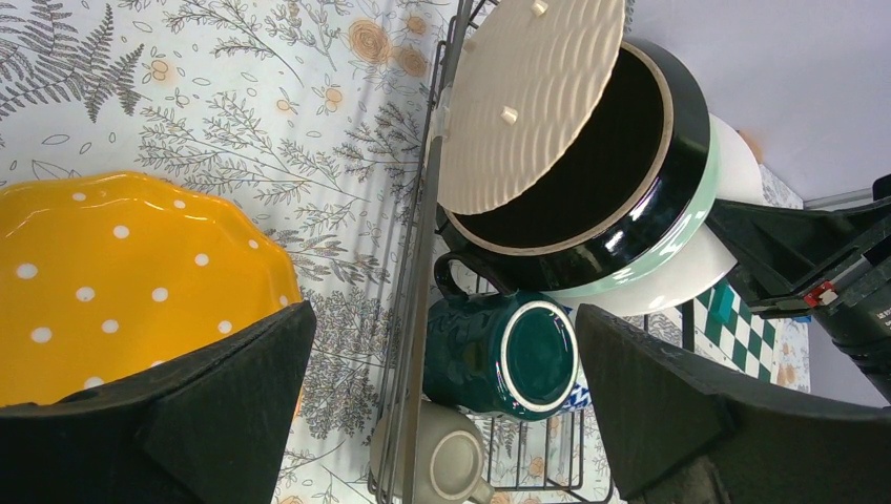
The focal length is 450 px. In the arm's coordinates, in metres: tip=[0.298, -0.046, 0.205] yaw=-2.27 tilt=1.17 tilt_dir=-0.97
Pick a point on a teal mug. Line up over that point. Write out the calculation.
Teal mug: pixel (502, 351)
Spot straight below the gripper: (288, 335)
Error right in the picture ~ 0.098 m
Error up in the picture ~ -0.011 m
Picture right, in the arm's axes = (cos(yaw), sin(yaw)) = (cos(-2.27), sin(-2.27)) = (-0.644, -0.765)
Picture up, in the arm's axes = (-sin(yaw), cos(yaw)) = (0.765, -0.644)
Move = error right * picture right + error up * picture up = 0.098 * (-0.644, -0.765) + (-0.011) * (0.765, -0.644) = (-0.072, -0.068) m
New position = tip + move = (0.298, -0.046) + (-0.072, -0.068) = (0.226, -0.114) m
Length of the move = sqrt((-0.072)**2 + (-0.068)**2) = 0.099 m
Lined up to begin with (within 0.02 m)? 0.099 >= 0.02, so no
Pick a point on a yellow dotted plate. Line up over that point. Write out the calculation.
Yellow dotted plate: pixel (143, 270)
Spot straight below the gripper: (288, 335)
Error right in the picture ~ -0.089 m
Error up in the picture ~ 0.034 m
Picture right, in the arm's axes = (cos(yaw), sin(yaw)) = (cos(-2.27), sin(-2.27)) = (-0.644, -0.765)
Picture up, in the arm's axes = (-sin(yaw), cos(yaw)) = (0.765, -0.644)
Move = error right * picture right + error up * picture up = -0.089 * (-0.644, -0.765) + 0.034 * (0.765, -0.644) = (0.083, 0.046) m
New position = tip + move = (0.298, -0.046) + (0.083, 0.046) = (0.381, 0.000) m
Length of the move = sqrt(0.083**2 + 0.046**2) = 0.095 m
Lined up to begin with (within 0.02 m)? 0.095 >= 0.02, so no
